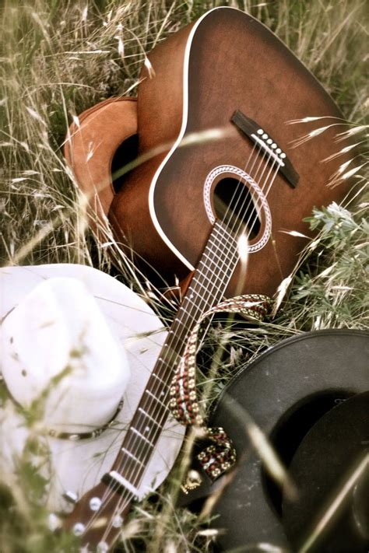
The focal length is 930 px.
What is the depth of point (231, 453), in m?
1.334
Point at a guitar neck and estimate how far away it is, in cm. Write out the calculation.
Location: (155, 398)
Opposite edges: (89, 545), (230, 232)
Apparent size = √((230 − 89)² + (545 − 232)²) = 343 px
True size ≈ 50.1 cm
Distance = focal length × true size ÷ apparent size = 930 × 50.1 ÷ 343 = 135.8 cm
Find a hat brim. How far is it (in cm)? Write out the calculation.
Location: (100, 152)
Opposite edges: (92, 228), (109, 99)
Apparent size = √((109 − 92)² + (228 − 99)²) = 130 px
True size ≈ 23.2 cm
Distance = focal length × true size ÷ apparent size = 930 × 23.2 ÷ 130 = 166.0 cm
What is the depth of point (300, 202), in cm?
170.4
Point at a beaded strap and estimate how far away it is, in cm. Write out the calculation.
Location: (188, 384)
Opposite edges: (205, 471), (230, 299)
Apparent size = √((230 − 205)² + (471 − 299)²) = 174 px
True size ≈ 25.1 cm
Distance = focal length × true size ÷ apparent size = 930 × 25.1 ÷ 174 = 134.2 cm
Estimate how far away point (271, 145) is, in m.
1.661
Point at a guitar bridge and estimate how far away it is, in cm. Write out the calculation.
Location: (266, 145)
Opposite edges: (235, 111), (297, 181)
Apparent size = √((297 − 235)² + (181 − 111)²) = 94 px
True size ≈ 16.7 cm
Distance = focal length × true size ÷ apparent size = 930 × 16.7 ÷ 94 = 165.2 cm
